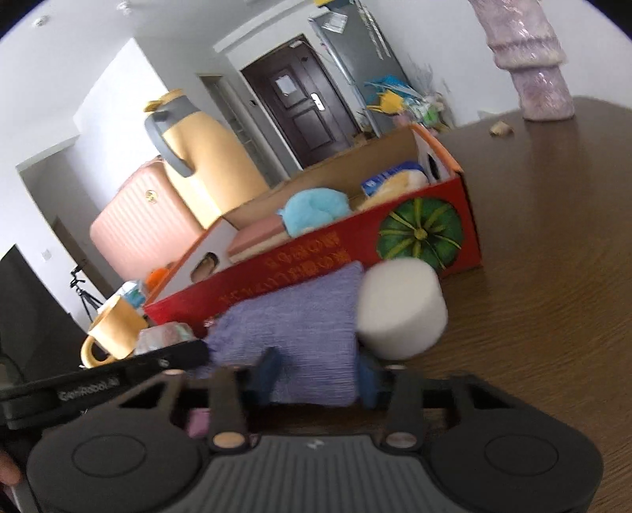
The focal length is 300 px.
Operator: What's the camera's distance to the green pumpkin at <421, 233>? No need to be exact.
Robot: Approximately 18 centimeters
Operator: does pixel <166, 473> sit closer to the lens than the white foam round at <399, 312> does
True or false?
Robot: True
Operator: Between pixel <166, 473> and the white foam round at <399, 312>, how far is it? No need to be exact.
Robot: Approximately 13 centimeters
